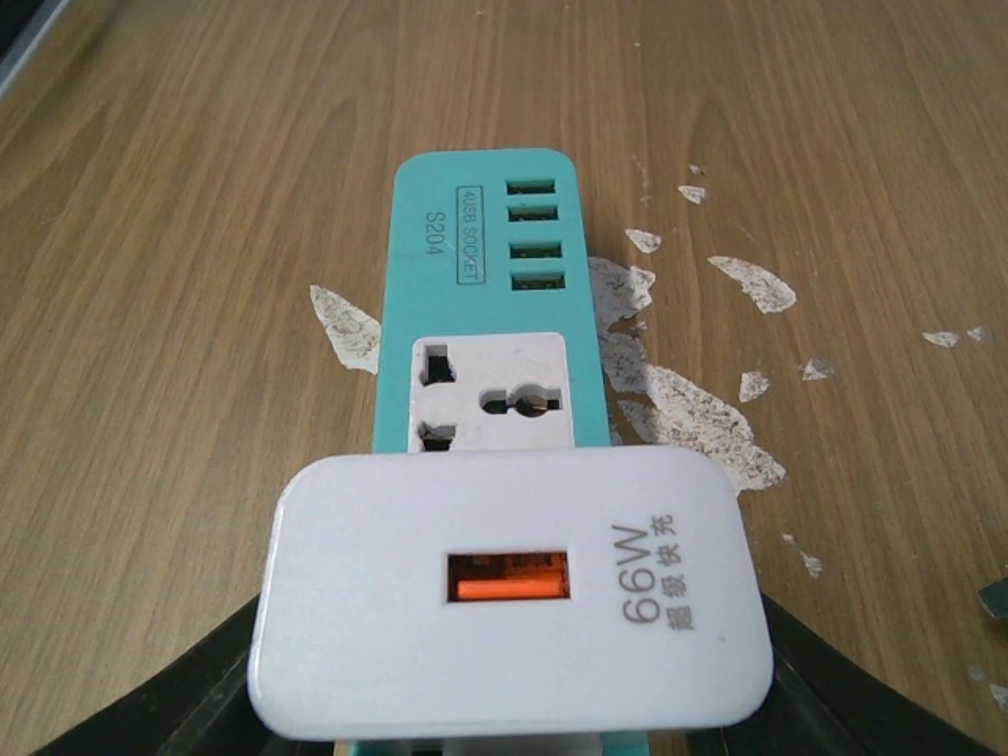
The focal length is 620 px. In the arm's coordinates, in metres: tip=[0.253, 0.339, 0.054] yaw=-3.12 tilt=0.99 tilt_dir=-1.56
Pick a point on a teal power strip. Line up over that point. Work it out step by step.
Teal power strip: pixel (489, 252)
Going straight down, the gripper lands at: (509, 592)
Gap right in the picture ≈ -0.004 m
Gap up in the picture ≈ 0.082 m
Picture right, in the arm's axes = (cos(yaw), sin(yaw)) = (cos(-3.12), sin(-3.12)) = (-1.000, -0.022)
Picture up, in the arm's axes = (-sin(yaw), cos(yaw)) = (0.022, -1.000)
Move = gap right × picture right + gap up × picture up = -0.004 × (-1.000, -0.022) + 0.082 × (0.022, -1.000) = (0.006, -0.082) m
Goal = tip + move = (0.253, 0.339) + (0.006, -0.082) = (0.259, 0.257) m
Distance to move = √(0.006² + (-0.082)²) = 0.082 m
Already lined up (within 0.02 m)? 0.082 ≥ 0.02, so no
